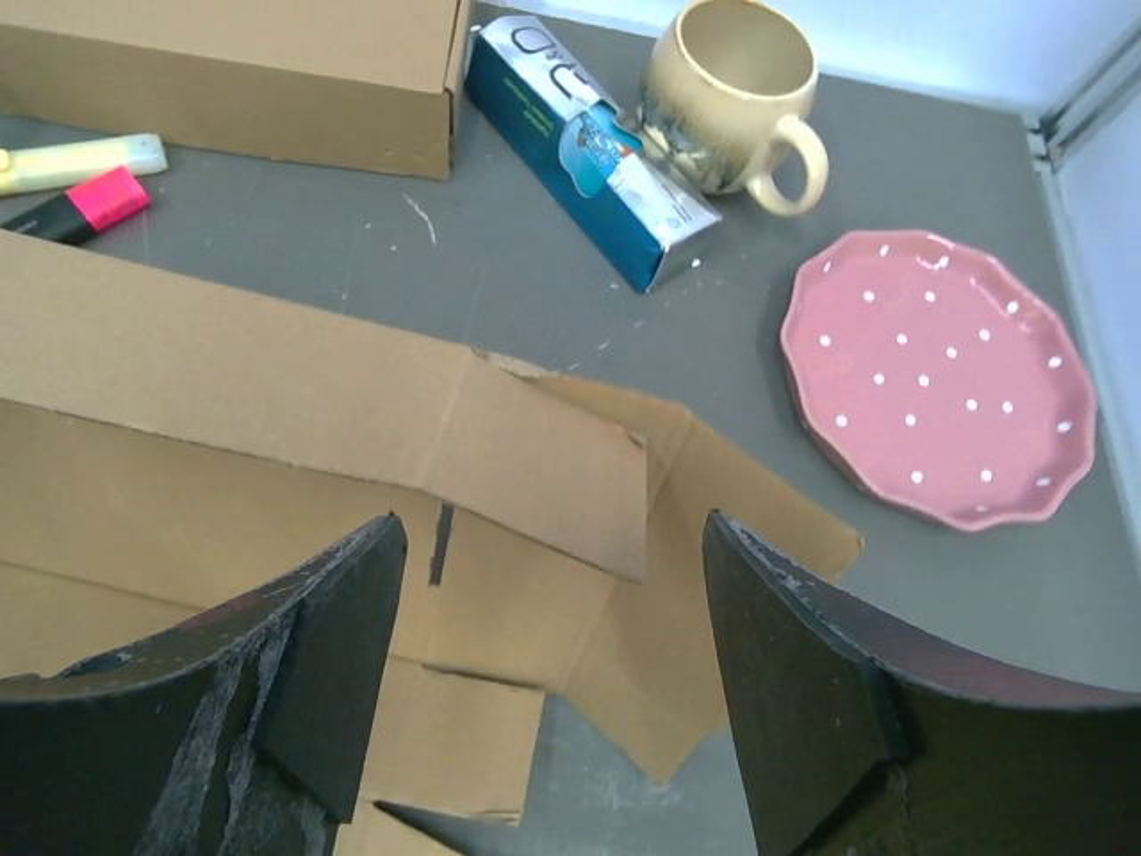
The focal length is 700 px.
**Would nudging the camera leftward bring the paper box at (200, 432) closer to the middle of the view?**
Yes.

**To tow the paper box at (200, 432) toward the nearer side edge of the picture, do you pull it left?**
Yes.

